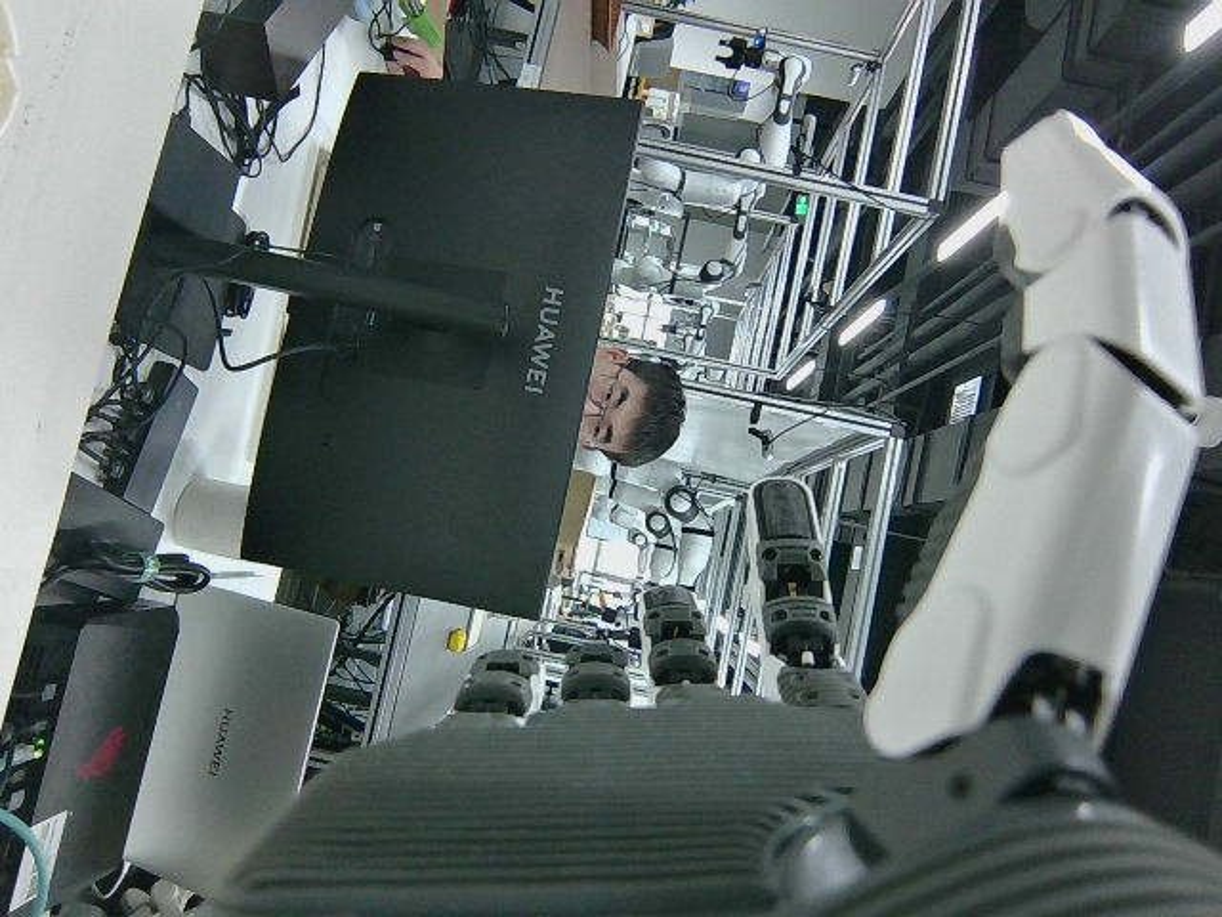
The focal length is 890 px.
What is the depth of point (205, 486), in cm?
94.3
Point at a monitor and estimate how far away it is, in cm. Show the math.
Location: (430, 346)
Opposite edges: (390, 586), (490, 86)
Size in the image = sqrt((490 - 390)^2 + (586 - 86)^2) = 510 px
Physical size ≈ 50.9 cm
Depth = focal length * physical size / size in the image = 890 * 50.9 / 510 = 88.8 cm
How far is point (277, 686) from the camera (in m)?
0.903
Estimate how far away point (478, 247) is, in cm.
85.7
